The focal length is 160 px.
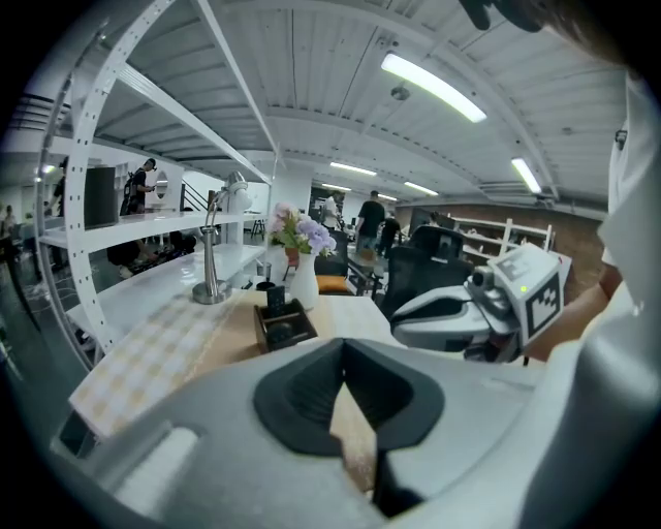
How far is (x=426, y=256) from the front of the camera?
773mm

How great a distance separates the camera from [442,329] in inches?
5.14

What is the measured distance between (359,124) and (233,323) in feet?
10.323

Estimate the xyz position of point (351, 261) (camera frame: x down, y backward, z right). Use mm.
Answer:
(-7, -1788, 170)

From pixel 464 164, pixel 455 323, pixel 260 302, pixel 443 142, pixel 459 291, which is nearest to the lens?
pixel 455 323

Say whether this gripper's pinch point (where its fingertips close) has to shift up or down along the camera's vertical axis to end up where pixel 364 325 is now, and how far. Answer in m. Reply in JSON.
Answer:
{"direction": "down", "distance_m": 0.159}

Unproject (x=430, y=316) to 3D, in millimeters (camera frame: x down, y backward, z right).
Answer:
(73, -185, 125)

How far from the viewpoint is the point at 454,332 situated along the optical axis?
0.122m

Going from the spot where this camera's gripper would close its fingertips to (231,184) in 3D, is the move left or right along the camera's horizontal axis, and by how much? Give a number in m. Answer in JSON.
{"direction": "left", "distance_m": 0.309}

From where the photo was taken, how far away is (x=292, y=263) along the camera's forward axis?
7.986 ft

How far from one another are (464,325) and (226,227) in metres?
2.405

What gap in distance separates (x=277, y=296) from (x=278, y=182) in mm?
5380

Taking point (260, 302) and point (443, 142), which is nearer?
point (260, 302)

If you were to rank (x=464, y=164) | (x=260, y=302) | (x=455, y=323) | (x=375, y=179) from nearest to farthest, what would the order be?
(x=455, y=323), (x=260, y=302), (x=464, y=164), (x=375, y=179)

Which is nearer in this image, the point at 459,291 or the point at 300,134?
the point at 459,291

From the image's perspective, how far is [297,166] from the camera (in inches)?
179.62

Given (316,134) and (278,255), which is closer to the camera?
(316,134)

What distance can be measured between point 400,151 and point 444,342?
153.39 inches

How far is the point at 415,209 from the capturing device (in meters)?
3.108

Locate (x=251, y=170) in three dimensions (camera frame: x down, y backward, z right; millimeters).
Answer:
(-782, -1119, -729)

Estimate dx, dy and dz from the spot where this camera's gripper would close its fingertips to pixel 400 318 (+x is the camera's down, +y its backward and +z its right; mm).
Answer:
(16, -67, 69)

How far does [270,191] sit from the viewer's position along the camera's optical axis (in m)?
1.798

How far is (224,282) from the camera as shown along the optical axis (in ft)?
1.799

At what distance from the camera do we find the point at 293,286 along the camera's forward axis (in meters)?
0.510

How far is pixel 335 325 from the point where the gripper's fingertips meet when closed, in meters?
0.393

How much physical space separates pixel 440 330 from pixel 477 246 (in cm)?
484.3

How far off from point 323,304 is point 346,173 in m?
4.755
